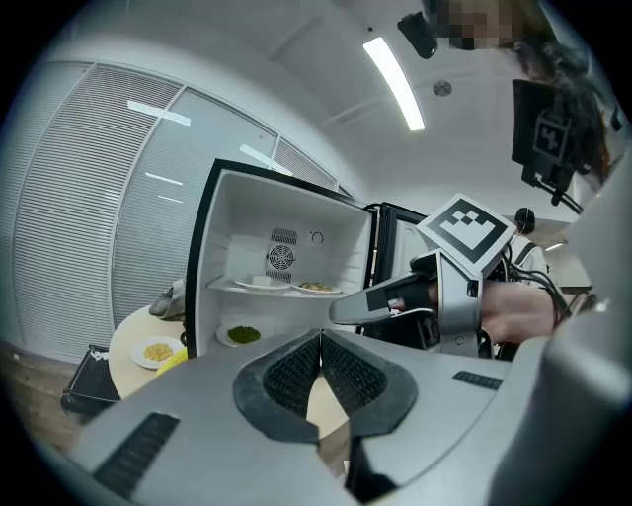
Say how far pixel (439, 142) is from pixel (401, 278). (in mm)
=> Roughly 3655 mm.
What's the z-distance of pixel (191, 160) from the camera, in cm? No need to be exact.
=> I'd estimate 89 cm.
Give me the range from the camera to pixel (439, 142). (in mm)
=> 1983 mm or so.
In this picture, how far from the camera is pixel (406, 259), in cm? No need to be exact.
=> 36 cm, roughly.
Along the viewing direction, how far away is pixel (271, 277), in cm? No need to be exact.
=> Estimated at 49 cm.
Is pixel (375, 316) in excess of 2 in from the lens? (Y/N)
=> Y.
